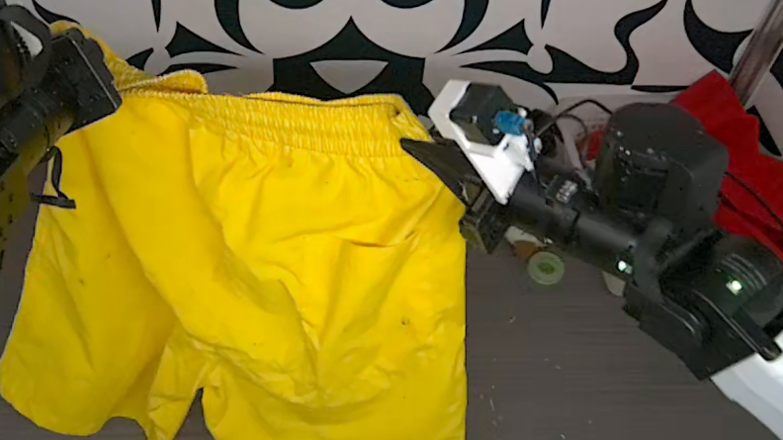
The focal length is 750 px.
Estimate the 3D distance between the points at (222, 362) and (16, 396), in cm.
26.9
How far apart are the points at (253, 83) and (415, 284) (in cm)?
59.4
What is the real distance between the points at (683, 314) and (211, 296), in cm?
43.8
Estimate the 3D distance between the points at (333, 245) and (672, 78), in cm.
79.5
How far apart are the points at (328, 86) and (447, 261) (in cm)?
58.6
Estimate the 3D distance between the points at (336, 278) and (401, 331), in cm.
8.7
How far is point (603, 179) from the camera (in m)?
0.475
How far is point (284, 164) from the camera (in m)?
0.665
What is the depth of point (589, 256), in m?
0.519
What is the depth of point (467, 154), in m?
0.514
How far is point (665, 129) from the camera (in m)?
0.449
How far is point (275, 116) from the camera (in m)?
0.629
